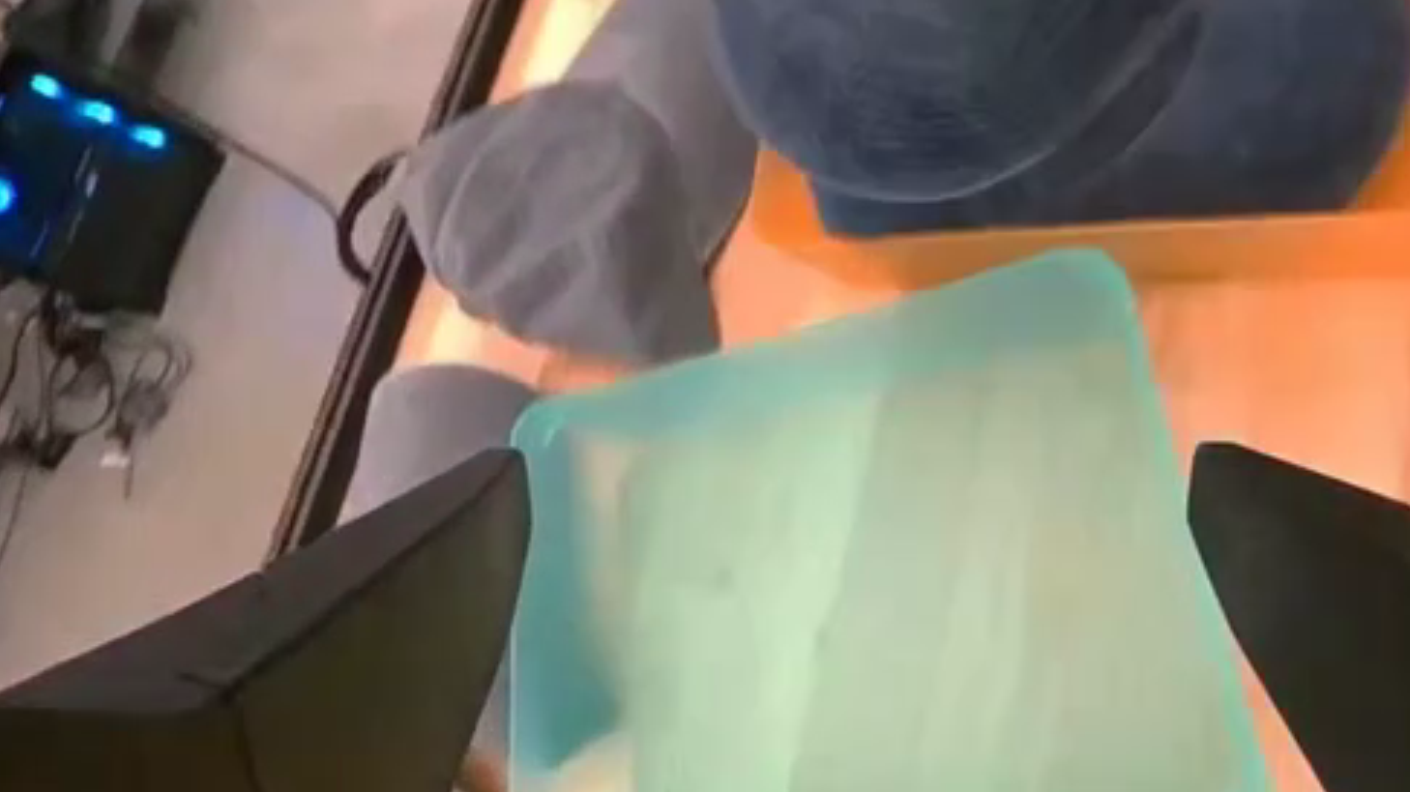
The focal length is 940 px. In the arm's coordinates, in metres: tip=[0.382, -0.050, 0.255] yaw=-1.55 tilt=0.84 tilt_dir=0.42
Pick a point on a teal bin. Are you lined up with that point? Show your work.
Teal bin: pixel (900, 564)
Going straight down, the gripper lands at: (1092, 634)
Gap right in the image ≈ -0.069 m
Gap up in the image ≈ 0.029 m
Image right, in the arm's axes = (cos(yaw), sin(yaw)) = (cos(-1.55), sin(-1.55)) = (0.021, -1.000)
Image up, in the arm's axes = (-sin(yaw), cos(yaw)) = (1.000, 0.021)
Move = gap right × image right + gap up × image up = -0.069 × (0.021, -1.000) + 0.029 × (1.000, 0.021) = (0.028, 0.070) m
Target = tip + move = (0.382, -0.050) + (0.028, 0.070) = (0.410, 0.020) m
Distance to move = √(0.028² + 0.070²) = 0.075 m
Lined up (within 0.02 m)? 0.075 ≥ 0.02, so no
